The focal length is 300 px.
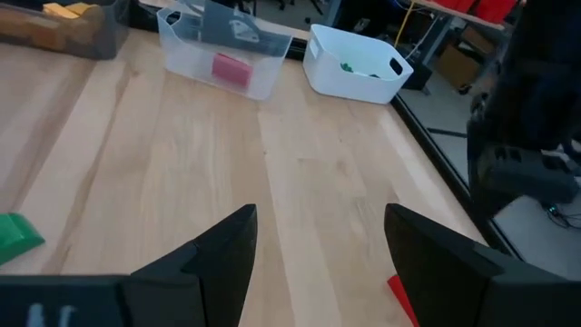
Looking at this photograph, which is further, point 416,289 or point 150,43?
point 150,43

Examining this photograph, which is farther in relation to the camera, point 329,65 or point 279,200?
point 329,65

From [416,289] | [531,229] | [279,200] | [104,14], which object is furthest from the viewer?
[531,229]

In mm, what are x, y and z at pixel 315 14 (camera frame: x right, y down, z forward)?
(262, -1665, 3248)

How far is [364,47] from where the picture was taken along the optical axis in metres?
0.596

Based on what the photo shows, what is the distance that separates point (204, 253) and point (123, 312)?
31 mm

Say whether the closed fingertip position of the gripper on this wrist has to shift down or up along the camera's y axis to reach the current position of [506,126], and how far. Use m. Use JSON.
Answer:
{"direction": "up", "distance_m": 0.051}

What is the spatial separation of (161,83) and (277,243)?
283 mm

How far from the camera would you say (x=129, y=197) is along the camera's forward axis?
276mm

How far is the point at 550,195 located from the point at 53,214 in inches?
14.76

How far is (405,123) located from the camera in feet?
1.798

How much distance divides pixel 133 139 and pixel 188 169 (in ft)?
0.236

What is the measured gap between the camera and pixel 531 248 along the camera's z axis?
1.657 meters

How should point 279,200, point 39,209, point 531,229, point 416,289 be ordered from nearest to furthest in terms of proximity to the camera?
point 416,289 < point 39,209 < point 279,200 < point 531,229

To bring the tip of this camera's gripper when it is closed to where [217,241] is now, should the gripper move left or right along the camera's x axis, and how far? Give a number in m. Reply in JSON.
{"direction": "left", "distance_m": 0.029}

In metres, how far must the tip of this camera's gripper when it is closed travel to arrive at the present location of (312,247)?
0.201

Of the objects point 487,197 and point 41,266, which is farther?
point 487,197

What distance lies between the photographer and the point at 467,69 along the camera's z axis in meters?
3.005

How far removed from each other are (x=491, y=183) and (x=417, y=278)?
17.2cm

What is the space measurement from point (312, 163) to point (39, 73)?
353mm

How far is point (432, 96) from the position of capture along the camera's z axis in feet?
9.020

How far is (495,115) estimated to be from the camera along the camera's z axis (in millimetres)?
248

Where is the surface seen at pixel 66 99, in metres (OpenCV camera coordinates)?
(-0.260, -0.076, 0.338)

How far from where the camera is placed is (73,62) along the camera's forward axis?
38.7 centimetres

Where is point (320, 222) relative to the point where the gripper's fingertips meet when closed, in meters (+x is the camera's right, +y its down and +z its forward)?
(0.022, 0.045, 0.216)

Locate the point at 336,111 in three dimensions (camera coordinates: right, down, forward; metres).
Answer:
(0.076, -0.093, 0.504)

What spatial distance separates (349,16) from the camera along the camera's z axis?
251.3 cm
